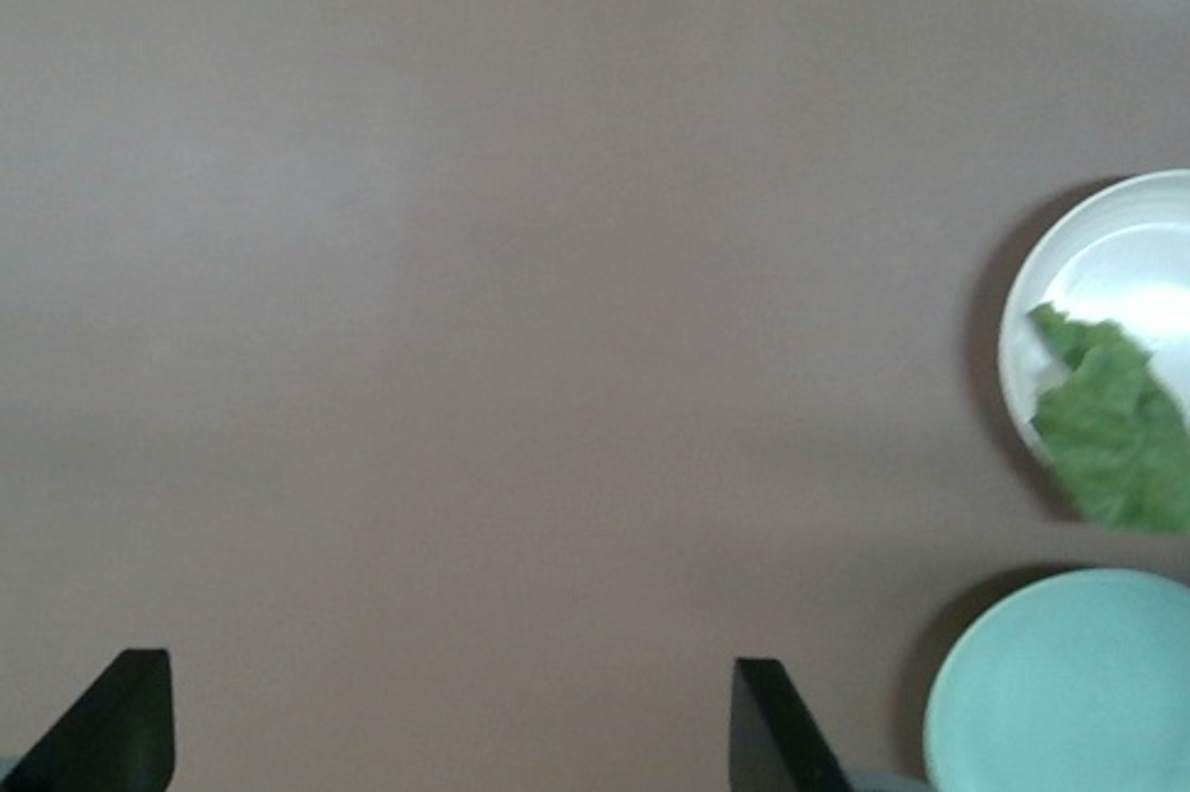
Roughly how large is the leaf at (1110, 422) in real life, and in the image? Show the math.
Physical span ≈ 12.9 cm
Opposite edges: (1069, 320), (1153, 529)
Span in pixels = √((1153 - 1069)² + (529 - 320)²) = 225 px
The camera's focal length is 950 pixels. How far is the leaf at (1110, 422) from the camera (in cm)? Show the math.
Distance from the camera = focal length · physical span / span in pixels = 950 · 12.9 / 225 = 54.5 cm
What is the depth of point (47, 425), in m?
0.606
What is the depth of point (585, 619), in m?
0.591
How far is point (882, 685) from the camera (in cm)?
58.2
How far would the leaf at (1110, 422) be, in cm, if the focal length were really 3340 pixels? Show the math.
Distance from the camera = focal length · physical span / span in pixels = 3340 · 12.9 / 225 = 191.5 cm
